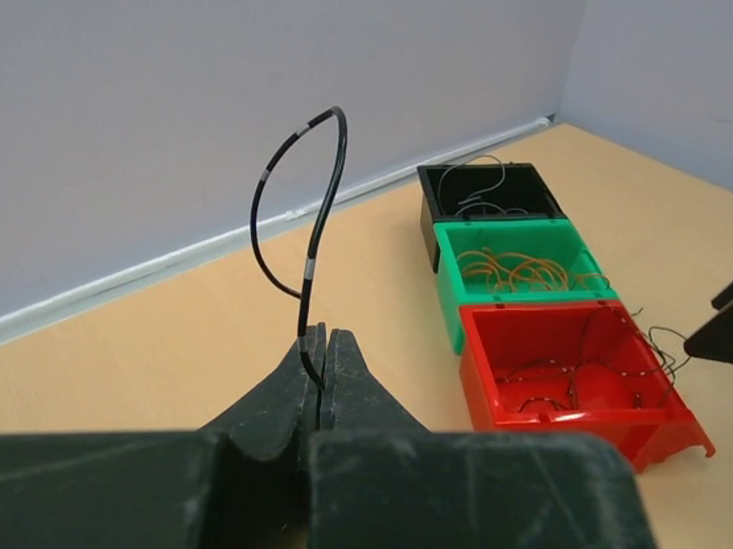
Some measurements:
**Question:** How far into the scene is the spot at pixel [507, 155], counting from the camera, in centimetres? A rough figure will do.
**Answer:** ~83 centimetres.

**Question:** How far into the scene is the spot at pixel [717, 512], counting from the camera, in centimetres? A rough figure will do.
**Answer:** ~39 centimetres.

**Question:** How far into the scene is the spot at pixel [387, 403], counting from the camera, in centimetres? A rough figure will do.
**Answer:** ~9 centimetres.

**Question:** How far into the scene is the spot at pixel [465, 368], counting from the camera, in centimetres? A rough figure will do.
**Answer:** ~46 centimetres.

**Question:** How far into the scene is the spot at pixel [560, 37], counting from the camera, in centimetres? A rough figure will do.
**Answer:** ~82 centimetres.

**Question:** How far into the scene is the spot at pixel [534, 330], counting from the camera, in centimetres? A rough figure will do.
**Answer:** ~46 centimetres.

